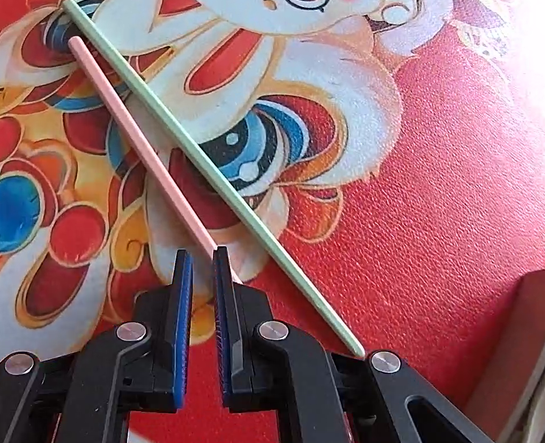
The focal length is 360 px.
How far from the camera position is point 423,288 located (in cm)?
15.1

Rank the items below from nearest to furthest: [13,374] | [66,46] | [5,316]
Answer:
[13,374] → [5,316] → [66,46]

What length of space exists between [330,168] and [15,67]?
0.166 m

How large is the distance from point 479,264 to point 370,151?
82 mm

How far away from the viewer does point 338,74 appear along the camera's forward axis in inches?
6.41

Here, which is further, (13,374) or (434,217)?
(434,217)

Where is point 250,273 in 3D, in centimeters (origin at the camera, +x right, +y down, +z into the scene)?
(-0.8, 2.1, 14.1)

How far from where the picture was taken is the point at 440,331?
150 millimetres

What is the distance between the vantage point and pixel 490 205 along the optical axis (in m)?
0.165

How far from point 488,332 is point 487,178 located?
0.079 m

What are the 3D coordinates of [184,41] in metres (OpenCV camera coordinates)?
(-0.040, -0.086, 0.153)

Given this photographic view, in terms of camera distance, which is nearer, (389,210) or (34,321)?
(34,321)

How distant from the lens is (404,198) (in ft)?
0.514

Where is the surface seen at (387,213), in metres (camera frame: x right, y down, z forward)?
(0.052, -0.002, 0.154)

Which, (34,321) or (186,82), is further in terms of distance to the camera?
(186,82)

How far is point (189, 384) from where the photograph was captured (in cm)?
12.9

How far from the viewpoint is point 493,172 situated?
0.169 metres

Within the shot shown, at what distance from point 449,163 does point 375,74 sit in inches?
2.30

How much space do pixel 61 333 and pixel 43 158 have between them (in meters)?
0.078

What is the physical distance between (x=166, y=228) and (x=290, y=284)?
5.4cm

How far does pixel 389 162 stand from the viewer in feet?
0.521

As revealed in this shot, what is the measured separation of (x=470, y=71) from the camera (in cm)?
18.0

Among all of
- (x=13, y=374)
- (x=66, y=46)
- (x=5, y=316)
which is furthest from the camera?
(x=66, y=46)
